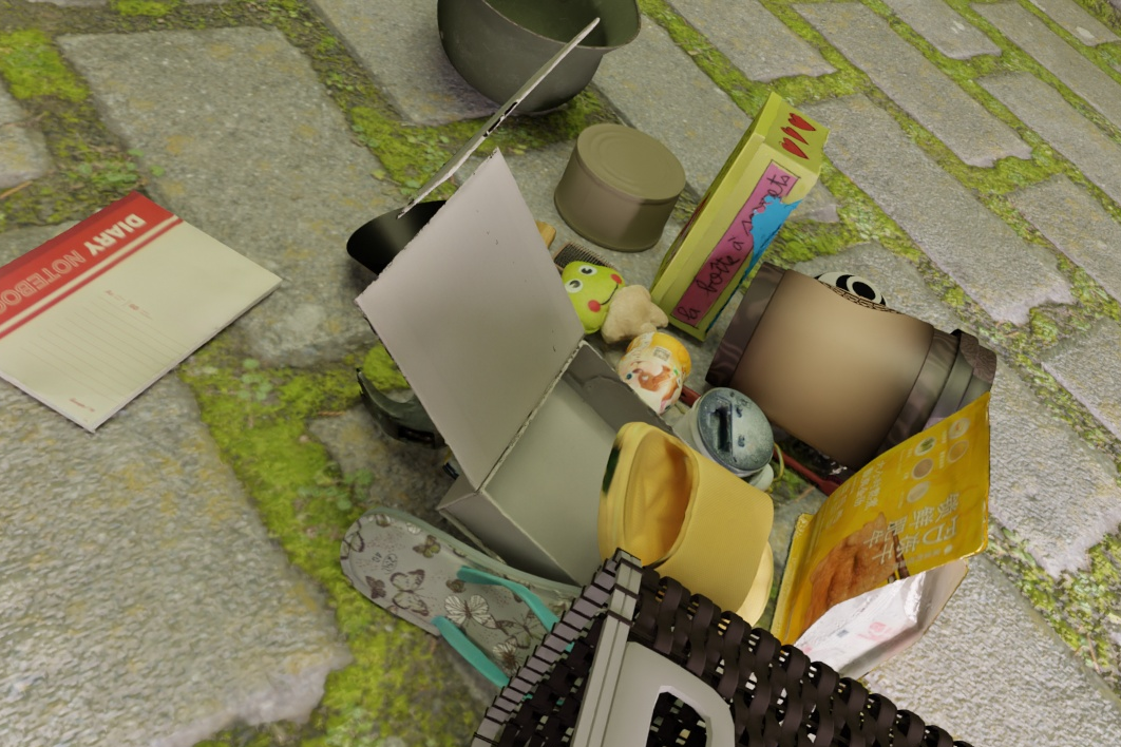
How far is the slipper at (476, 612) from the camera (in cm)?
64.3
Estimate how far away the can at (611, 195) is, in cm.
104.7
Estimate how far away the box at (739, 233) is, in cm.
94.8
